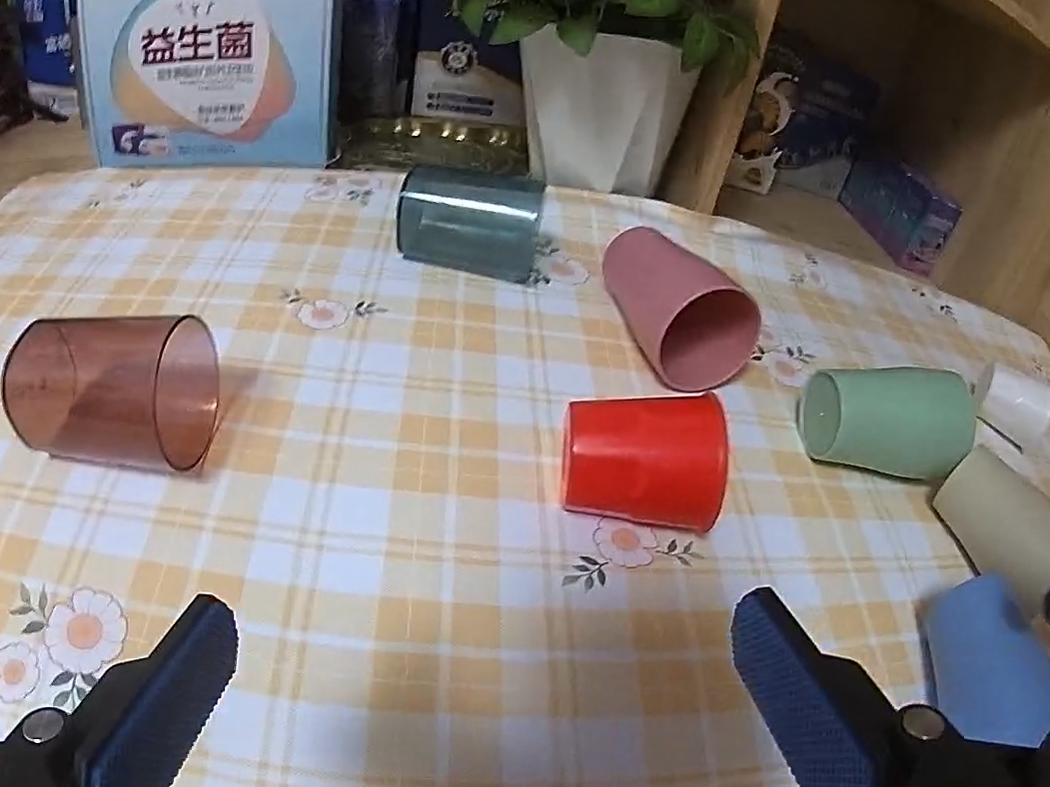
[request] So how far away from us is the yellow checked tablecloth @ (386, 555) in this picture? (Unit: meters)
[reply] 0.254
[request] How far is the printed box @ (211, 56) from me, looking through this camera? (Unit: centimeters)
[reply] 48.1
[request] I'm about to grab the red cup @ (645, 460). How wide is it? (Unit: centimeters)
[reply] 7.1
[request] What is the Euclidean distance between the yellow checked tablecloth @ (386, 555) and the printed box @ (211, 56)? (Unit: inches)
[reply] 20.4
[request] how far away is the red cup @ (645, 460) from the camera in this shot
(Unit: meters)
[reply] 0.248
